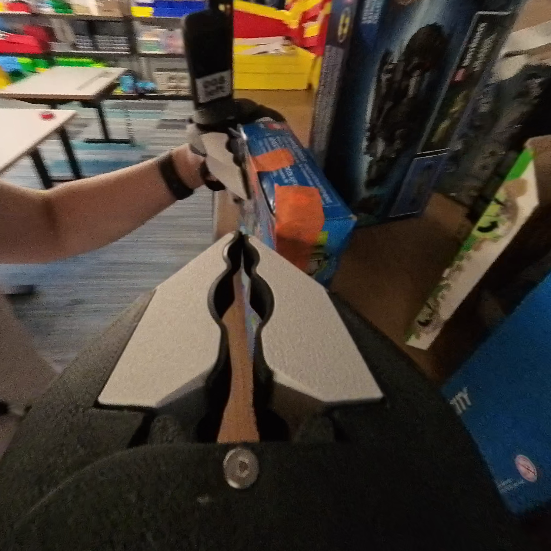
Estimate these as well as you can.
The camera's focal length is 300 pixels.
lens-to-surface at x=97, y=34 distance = 4.12 metres
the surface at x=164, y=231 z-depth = 2.27 metres
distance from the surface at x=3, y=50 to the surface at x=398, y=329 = 6.63 metres
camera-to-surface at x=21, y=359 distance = 0.28 metres
